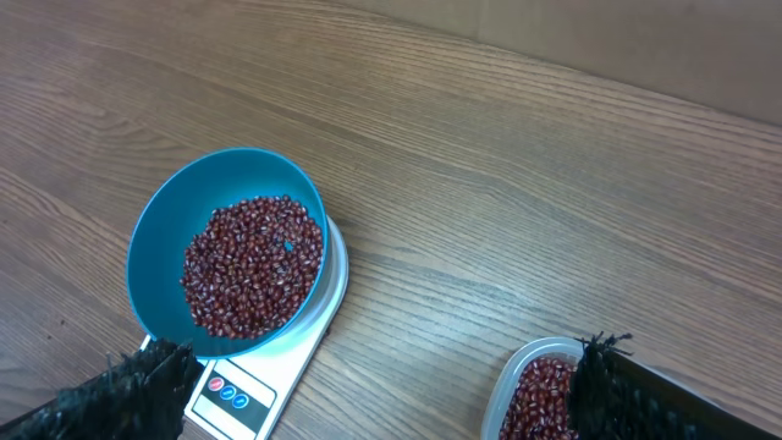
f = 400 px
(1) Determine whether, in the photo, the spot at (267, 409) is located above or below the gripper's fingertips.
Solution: Below
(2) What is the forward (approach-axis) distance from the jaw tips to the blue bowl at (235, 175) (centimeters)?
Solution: 26.5 cm
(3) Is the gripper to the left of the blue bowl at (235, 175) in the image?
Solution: No
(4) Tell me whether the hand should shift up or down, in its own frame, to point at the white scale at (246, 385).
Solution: Down
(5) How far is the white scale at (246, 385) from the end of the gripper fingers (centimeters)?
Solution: 30.5 cm
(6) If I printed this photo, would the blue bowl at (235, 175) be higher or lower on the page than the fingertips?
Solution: Higher
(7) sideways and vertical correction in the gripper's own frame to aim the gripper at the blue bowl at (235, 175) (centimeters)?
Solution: 13.8 cm left, then 4.1 cm down
